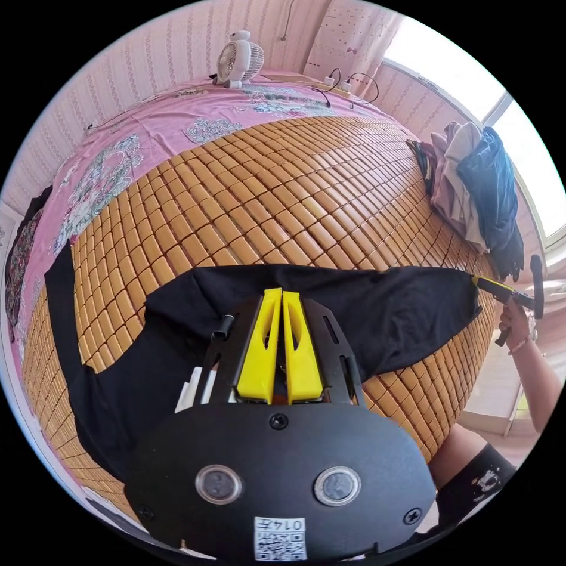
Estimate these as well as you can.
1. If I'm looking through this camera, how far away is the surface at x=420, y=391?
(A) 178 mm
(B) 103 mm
A
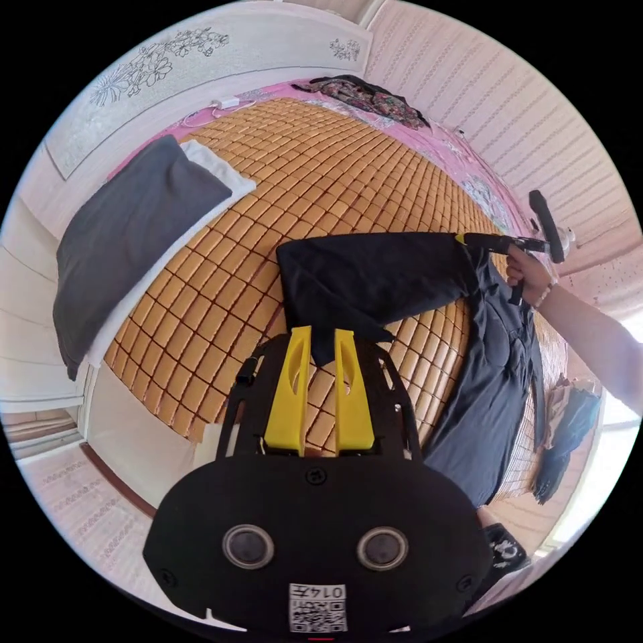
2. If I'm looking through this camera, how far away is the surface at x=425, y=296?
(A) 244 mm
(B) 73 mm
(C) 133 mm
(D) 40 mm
A
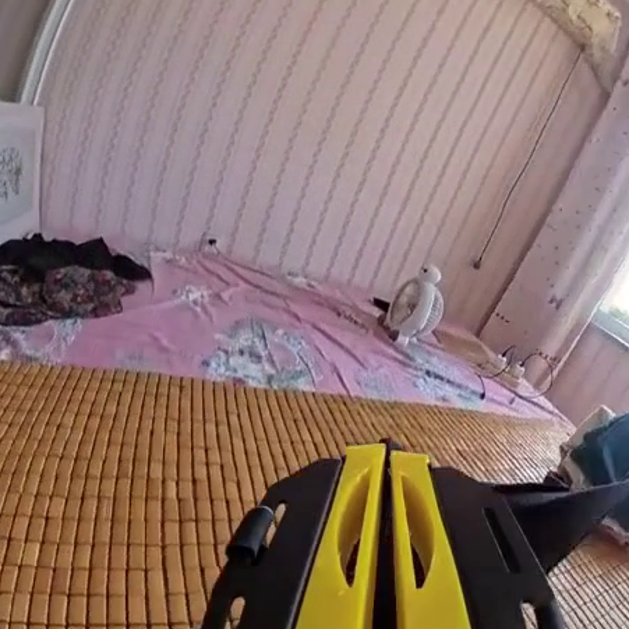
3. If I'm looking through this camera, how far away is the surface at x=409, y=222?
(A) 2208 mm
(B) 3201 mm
A
